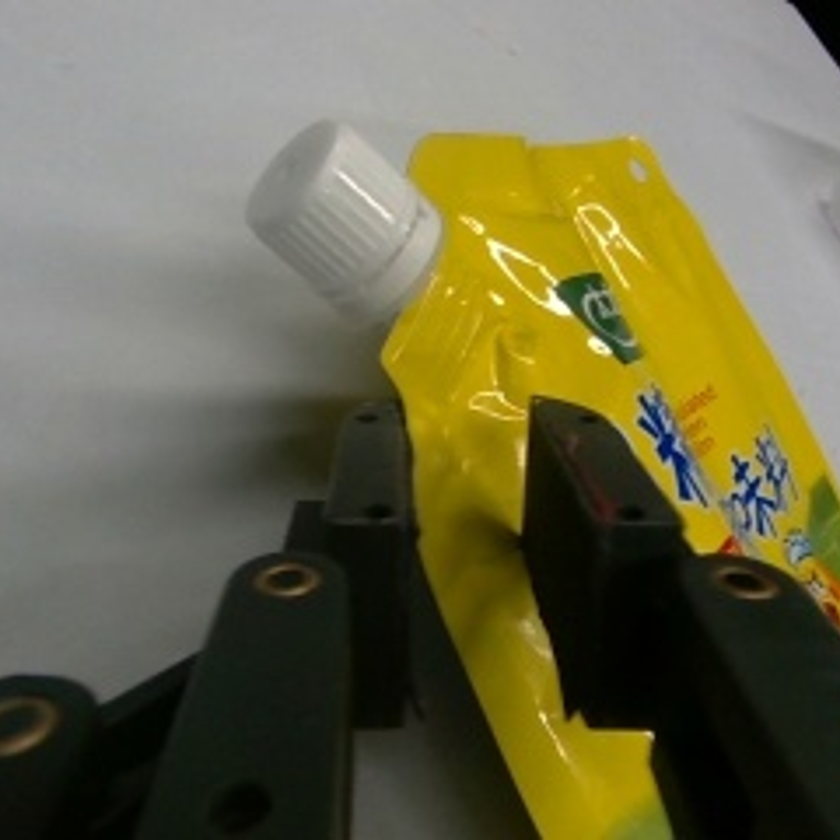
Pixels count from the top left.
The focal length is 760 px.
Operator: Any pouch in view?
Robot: Yep
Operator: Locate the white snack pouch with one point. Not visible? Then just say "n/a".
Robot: n/a
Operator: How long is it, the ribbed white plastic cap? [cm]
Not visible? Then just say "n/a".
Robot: About 2.6 cm.
